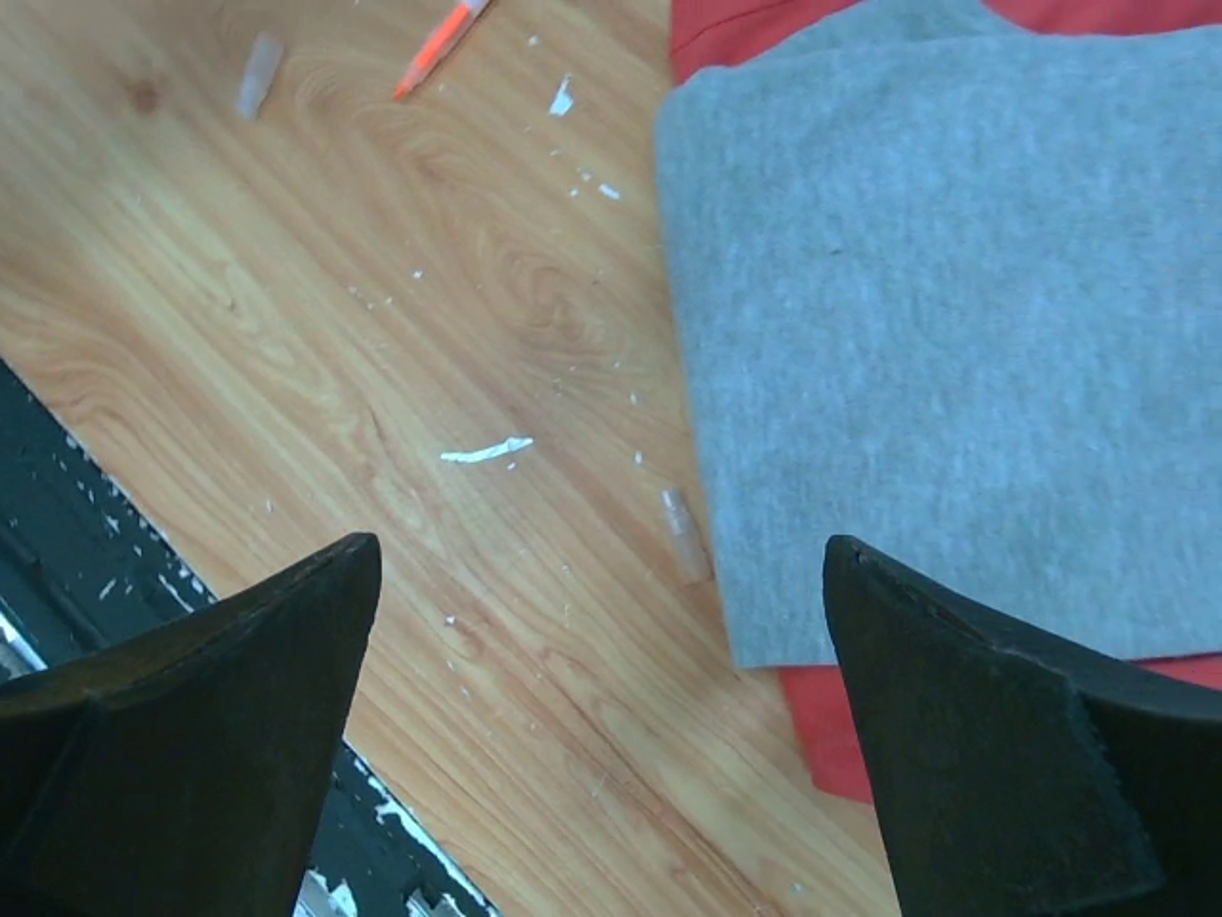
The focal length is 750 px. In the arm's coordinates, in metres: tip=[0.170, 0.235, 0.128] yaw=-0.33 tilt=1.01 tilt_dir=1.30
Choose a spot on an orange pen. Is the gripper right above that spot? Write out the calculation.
Orange pen: pixel (443, 46)
Spot straight below the gripper: (613, 554)
Error right in the picture ≈ -0.067 m
Error up in the picture ≈ 0.195 m
Picture right, in the arm's axes = (cos(yaw), sin(yaw)) = (cos(-0.33), sin(-0.33)) = (0.946, -0.324)
Picture up, in the arm's axes = (-sin(yaw), cos(yaw)) = (0.324, 0.946)
Move = error right × picture right + error up × picture up = -0.067 × (0.946, -0.324) + 0.195 × (0.324, 0.946) = (0.000, 0.206) m
New position = tip + move = (0.170, 0.235) + (0.000, 0.206) = (0.170, 0.441) m
Distance to move = √(0.000² + 0.206²) = 0.206 m
Lined up (within 0.02 m)? 0.206 ≥ 0.02, so no
